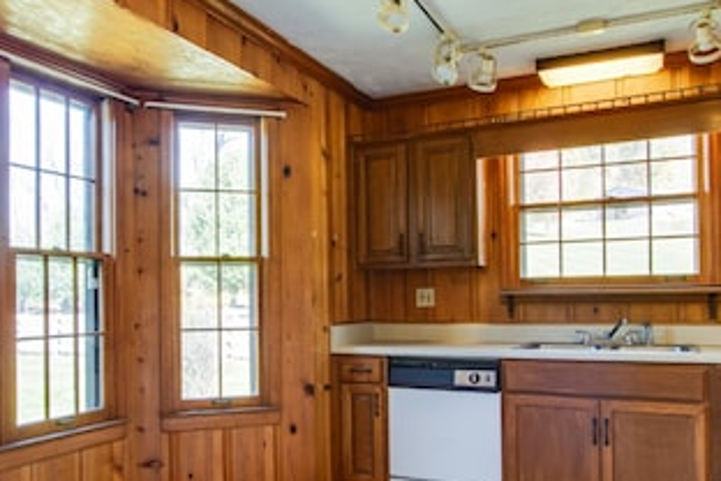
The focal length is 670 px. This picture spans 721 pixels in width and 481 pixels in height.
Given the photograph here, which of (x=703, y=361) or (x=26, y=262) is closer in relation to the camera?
(x=26, y=262)

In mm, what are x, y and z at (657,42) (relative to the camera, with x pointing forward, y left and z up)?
(3729, -1520, 1011)

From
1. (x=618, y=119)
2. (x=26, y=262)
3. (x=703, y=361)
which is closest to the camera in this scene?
(x=26, y=262)

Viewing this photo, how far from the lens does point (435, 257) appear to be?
167 inches

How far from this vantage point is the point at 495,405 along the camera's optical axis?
3671 mm

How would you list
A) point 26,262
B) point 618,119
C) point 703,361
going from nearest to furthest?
point 26,262
point 703,361
point 618,119

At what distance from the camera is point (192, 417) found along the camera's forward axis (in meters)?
3.45

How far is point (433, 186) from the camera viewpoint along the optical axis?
4283 millimetres

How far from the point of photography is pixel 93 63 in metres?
3.08

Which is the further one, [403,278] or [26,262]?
[403,278]

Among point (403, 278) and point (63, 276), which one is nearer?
point (63, 276)

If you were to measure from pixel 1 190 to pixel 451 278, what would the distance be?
2746mm

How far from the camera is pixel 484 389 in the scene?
145 inches

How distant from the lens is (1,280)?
2644 mm

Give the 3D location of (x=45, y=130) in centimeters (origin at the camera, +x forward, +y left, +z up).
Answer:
(299, 145, 50)

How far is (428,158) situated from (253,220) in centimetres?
122

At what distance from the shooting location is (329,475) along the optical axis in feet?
12.9

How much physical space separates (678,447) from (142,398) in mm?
2668

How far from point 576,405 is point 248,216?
202 centimetres

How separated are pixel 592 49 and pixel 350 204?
5.38ft

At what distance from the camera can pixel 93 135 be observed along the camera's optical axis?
129 inches

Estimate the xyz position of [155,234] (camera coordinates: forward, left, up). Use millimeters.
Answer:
(3458, 1084, 26)

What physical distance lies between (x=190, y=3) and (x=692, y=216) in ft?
9.67
